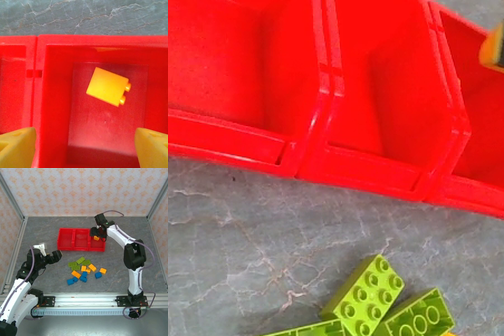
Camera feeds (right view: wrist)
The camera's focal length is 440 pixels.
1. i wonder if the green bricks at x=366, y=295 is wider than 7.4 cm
No.
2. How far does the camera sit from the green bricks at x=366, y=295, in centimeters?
Roughly 30.2 cm.
